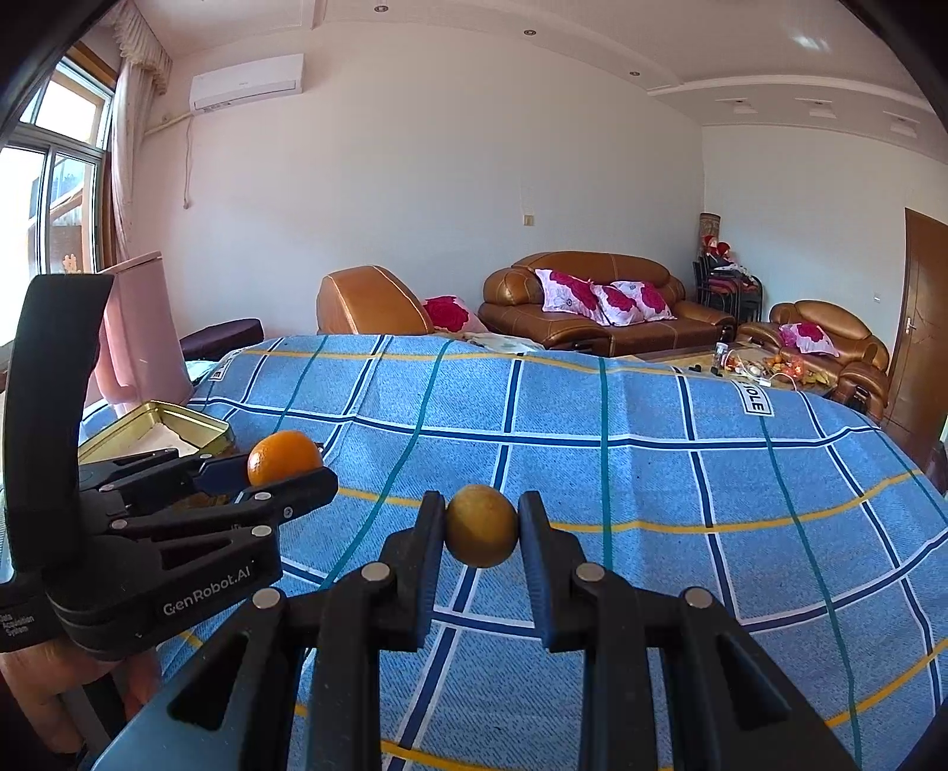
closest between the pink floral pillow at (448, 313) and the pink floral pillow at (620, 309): the pink floral pillow at (448, 313)
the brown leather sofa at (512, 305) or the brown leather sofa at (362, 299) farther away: the brown leather sofa at (512, 305)
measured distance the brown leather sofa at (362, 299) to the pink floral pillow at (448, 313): 75 cm
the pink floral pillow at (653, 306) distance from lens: 252 cm
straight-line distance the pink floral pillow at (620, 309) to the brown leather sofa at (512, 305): 75 cm
